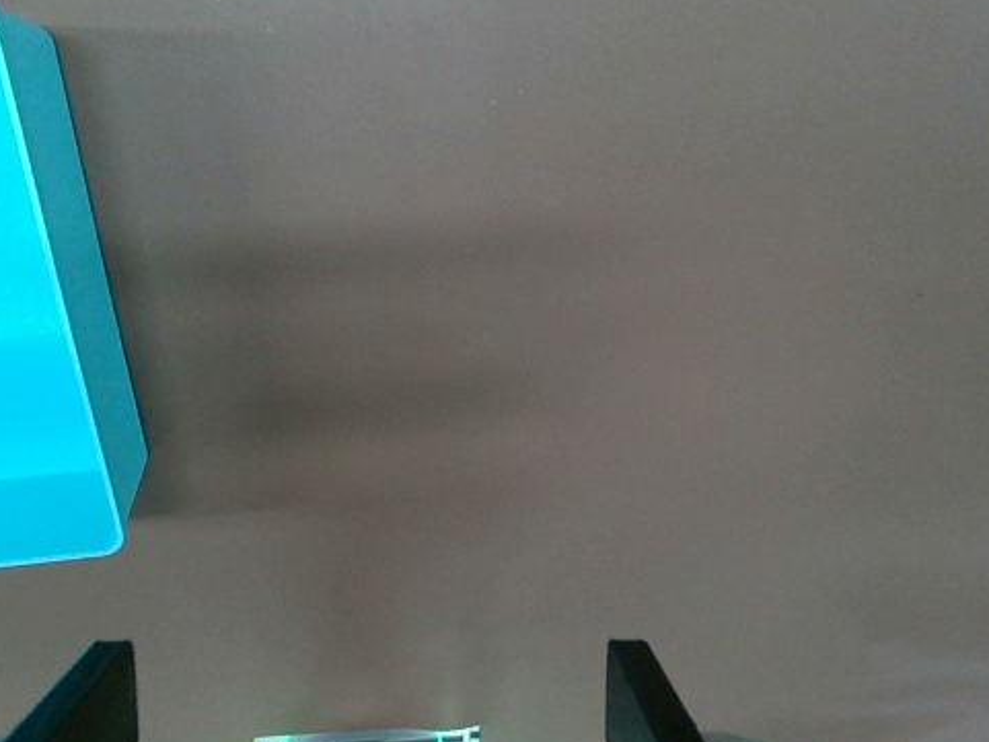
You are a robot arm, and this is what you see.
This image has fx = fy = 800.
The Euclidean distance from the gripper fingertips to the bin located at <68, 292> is 13.8in.
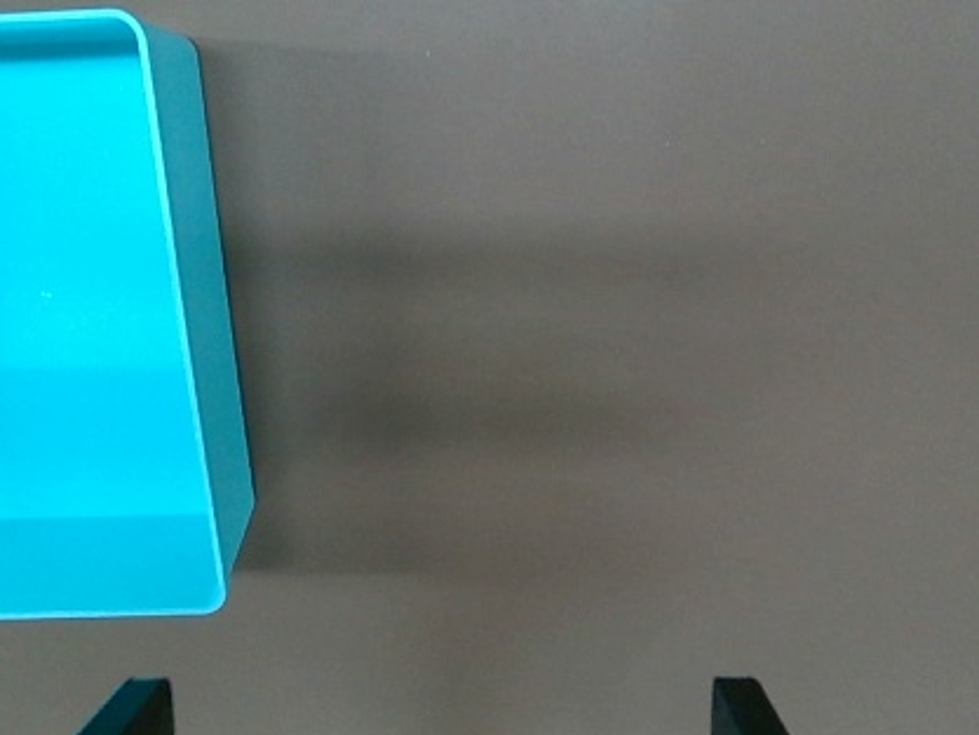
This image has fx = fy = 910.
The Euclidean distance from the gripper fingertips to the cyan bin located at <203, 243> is 15.4in.
